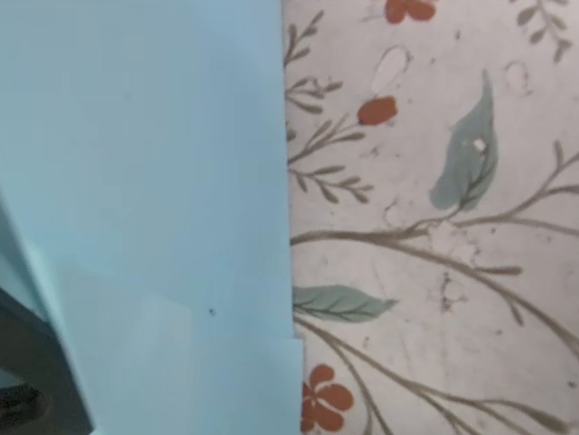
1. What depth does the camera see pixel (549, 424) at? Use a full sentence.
The depth of pixel (549, 424) is 0.114 m.
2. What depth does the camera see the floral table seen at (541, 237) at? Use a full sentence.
The depth of the floral table seen at (541, 237) is 0.123 m.
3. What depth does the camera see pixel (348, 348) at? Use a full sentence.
The depth of pixel (348, 348) is 0.115 m.
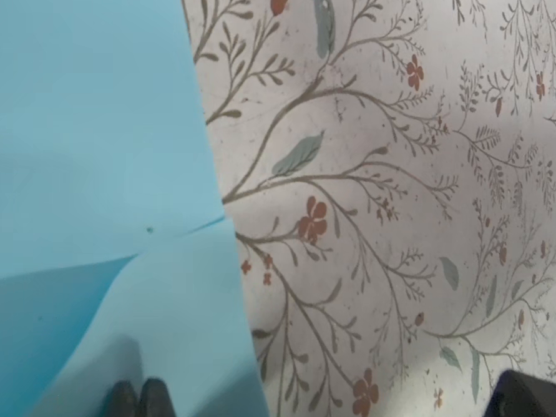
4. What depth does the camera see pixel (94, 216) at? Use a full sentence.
The depth of pixel (94, 216) is 0.084 m.
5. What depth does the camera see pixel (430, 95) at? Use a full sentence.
The depth of pixel (430, 95) is 0.215 m.
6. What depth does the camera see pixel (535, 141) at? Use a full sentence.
The depth of pixel (535, 141) is 0.342 m.
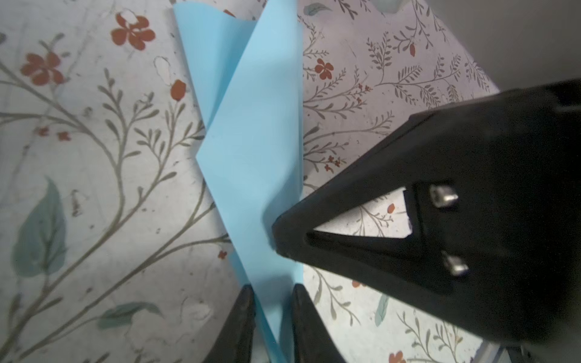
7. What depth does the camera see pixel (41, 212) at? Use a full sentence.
The depth of pixel (41, 212) is 0.073 m.
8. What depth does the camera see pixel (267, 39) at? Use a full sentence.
The depth of pixel (267, 39) is 0.114 m.
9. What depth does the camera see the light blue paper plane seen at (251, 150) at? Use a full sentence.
The depth of the light blue paper plane seen at (251, 150) is 0.102 m.
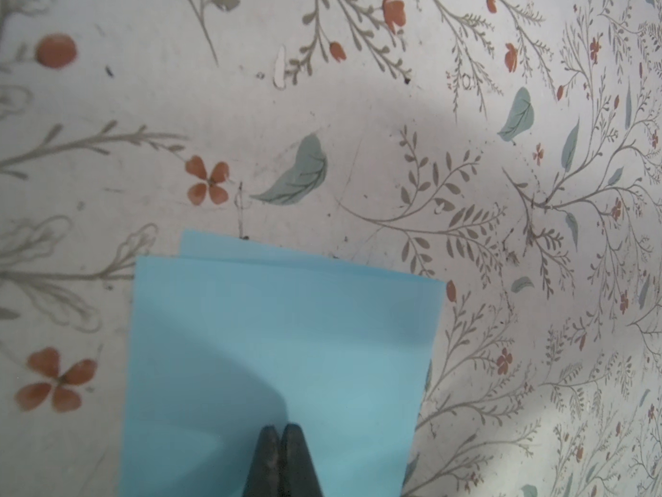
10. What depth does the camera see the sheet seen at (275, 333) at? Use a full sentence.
The depth of the sheet seen at (275, 333) is 0.093 m.
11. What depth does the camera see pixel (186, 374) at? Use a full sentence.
The depth of pixel (186, 374) is 0.078 m.
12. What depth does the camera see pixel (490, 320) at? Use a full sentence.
The depth of pixel (490, 320) is 0.171 m.
